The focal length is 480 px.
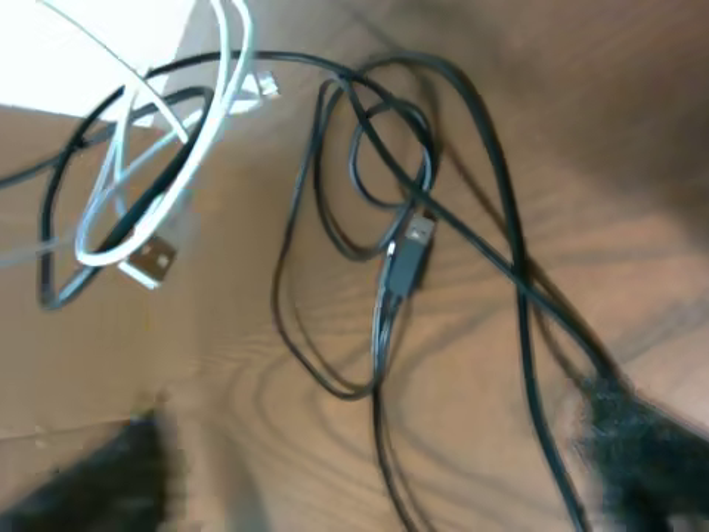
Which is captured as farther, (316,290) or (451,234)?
(316,290)

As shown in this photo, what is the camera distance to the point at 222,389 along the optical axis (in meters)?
0.500

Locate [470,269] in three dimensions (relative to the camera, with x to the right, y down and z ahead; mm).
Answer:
(51, 2, 208)

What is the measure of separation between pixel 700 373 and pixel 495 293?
0.078 m

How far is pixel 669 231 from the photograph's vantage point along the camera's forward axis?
140 millimetres

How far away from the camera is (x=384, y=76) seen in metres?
0.264

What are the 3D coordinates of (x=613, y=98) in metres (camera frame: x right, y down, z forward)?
(0.085, -0.055, 0.155)

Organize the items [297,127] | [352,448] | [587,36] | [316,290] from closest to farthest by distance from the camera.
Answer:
[587,36] < [352,448] < [316,290] < [297,127]

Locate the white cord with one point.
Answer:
(204,144)

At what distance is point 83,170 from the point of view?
92.8cm

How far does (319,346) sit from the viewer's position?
0.323 meters

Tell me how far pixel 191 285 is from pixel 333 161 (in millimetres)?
373

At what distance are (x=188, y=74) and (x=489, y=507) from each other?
64.4 cm

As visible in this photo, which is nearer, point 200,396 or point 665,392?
point 665,392

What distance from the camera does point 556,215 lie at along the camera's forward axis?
0.565 feet

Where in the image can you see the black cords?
[381, 333]

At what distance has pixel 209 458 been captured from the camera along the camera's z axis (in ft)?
1.754

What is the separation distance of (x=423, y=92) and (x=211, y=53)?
409 millimetres

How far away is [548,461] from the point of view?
170 mm
